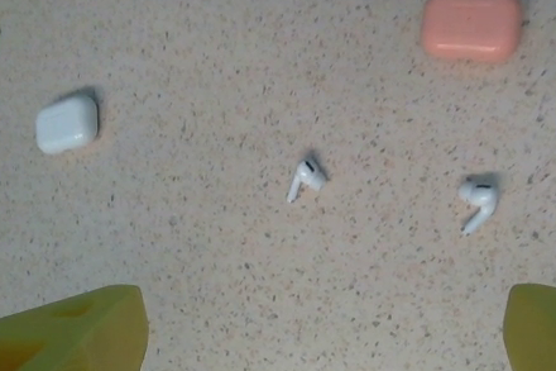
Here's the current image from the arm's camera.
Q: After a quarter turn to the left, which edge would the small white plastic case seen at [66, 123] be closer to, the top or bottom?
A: bottom
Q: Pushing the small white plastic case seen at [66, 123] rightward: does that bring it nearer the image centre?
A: yes
